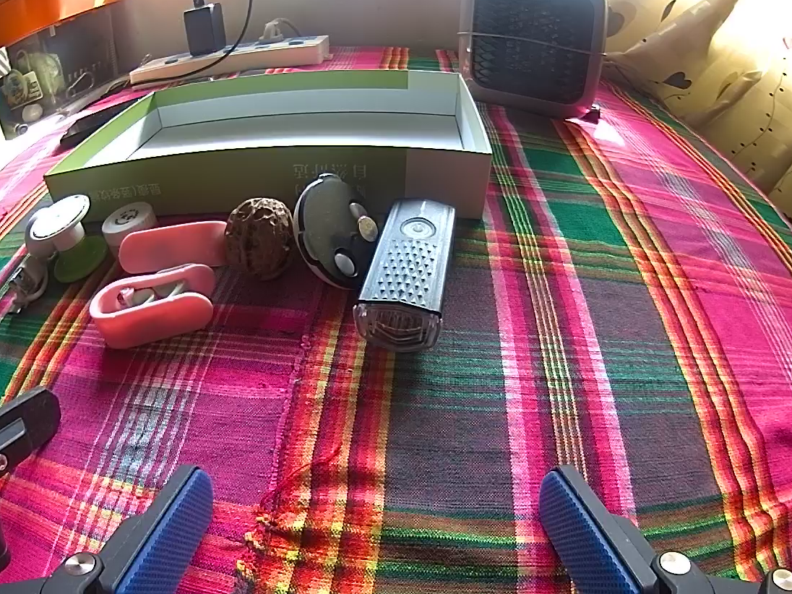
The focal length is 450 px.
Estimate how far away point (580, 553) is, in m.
0.083
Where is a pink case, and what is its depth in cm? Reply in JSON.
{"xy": [152, 308], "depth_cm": 14.4}
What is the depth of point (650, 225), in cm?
20.8
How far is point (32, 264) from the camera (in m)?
0.171
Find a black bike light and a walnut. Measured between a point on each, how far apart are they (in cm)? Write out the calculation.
Black bike light: at (408, 272), depth: about 14.4 cm
Walnut: at (260, 235), depth: about 15.8 cm
Gap in the image plane: about 5.6 cm
Depth gap = 15.8 - 14.4 = 1.4 cm
Total distance = sqrt(gap in the image plane^2 + depth gap^2) = sqrt(5.6^2 + 1.4^2) = 5.8 cm
